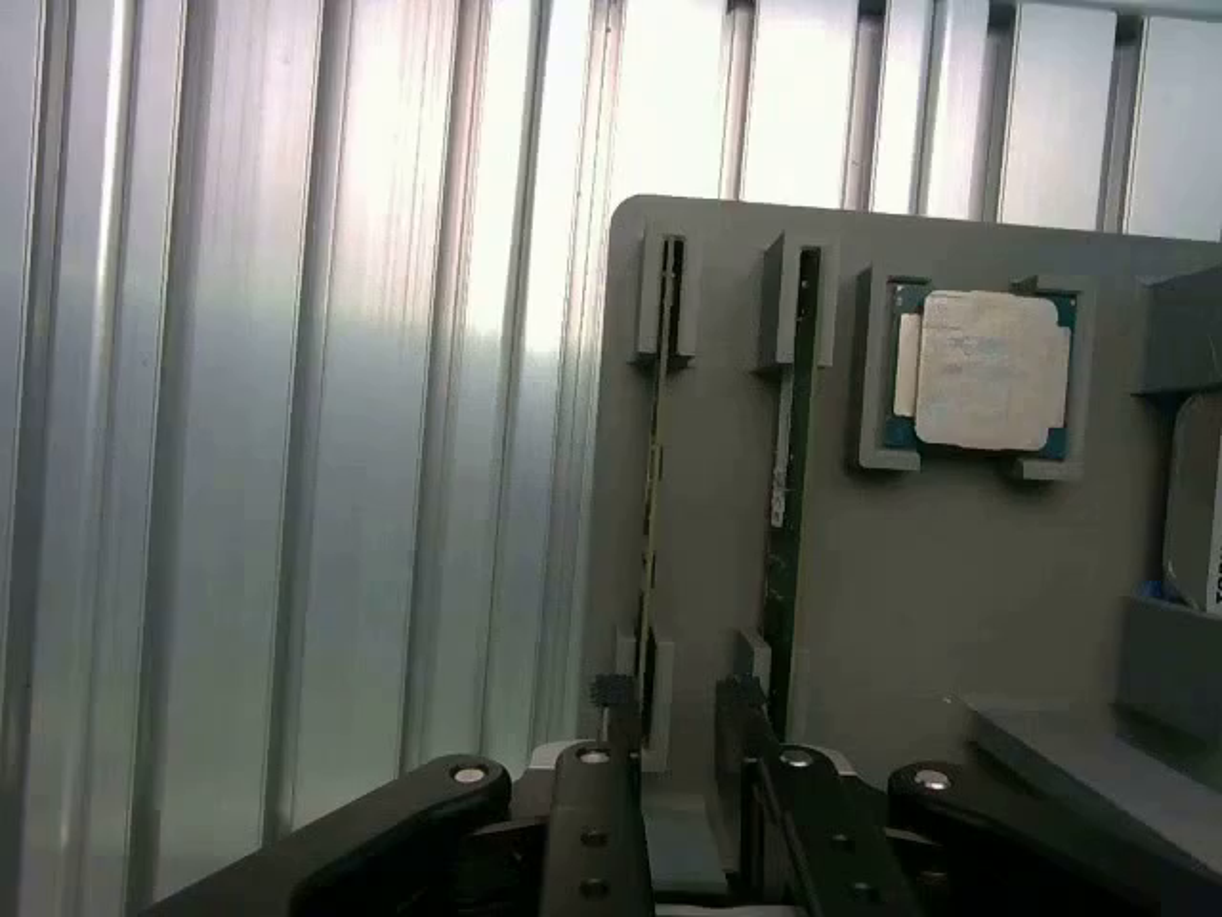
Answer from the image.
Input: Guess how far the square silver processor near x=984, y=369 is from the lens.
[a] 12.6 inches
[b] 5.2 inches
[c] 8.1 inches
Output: [c] 8.1 inches
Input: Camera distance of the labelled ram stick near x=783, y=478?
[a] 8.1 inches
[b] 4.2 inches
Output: [a] 8.1 inches
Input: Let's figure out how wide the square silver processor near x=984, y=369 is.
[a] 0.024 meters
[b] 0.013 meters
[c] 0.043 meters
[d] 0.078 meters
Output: [c] 0.043 meters
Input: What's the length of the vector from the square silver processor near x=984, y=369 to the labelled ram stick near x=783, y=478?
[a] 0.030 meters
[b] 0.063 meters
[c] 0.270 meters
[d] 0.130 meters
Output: [b] 0.063 meters
